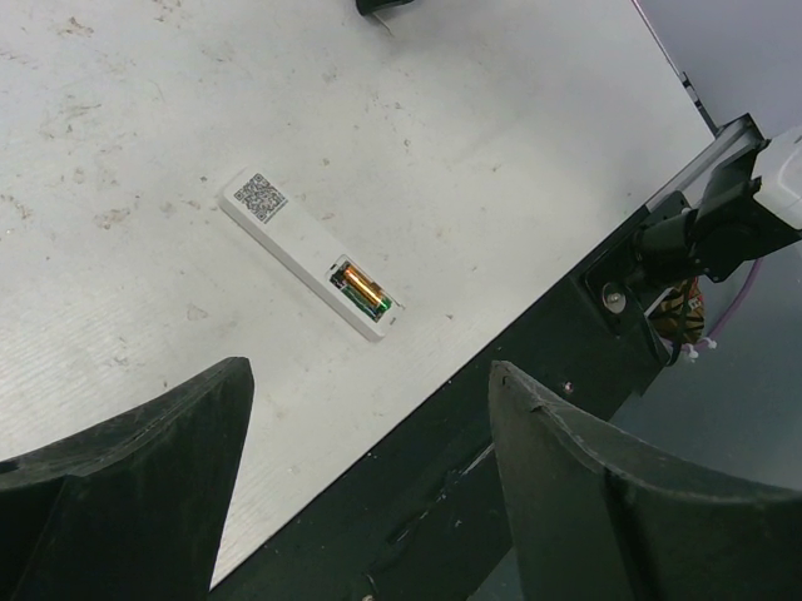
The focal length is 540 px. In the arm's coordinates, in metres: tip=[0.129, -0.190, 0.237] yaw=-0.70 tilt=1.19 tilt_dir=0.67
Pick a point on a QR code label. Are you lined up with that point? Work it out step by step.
QR code label: pixel (260, 197)
Spot straight below the gripper: (222, 412)
Error right in the picture ~ 0.009 m
Error up in the picture ~ 0.143 m
Picture right, in the arm's axes = (cos(yaw), sin(yaw)) = (cos(-0.70), sin(-0.70)) = (0.765, -0.644)
Picture up, in the arm's axes = (-sin(yaw), cos(yaw)) = (0.644, 0.765)
Move = error right * picture right + error up * picture up = 0.009 * (0.765, -0.644) + 0.143 * (0.644, 0.765) = (0.099, 0.104) m
New position = tip + move = (0.129, -0.190) + (0.099, 0.104) = (0.228, -0.086) m
Distance to move = sqrt(0.099**2 + 0.104**2) = 0.144 m
Lined up (within 0.02 m)? 0.144 >= 0.02, so no
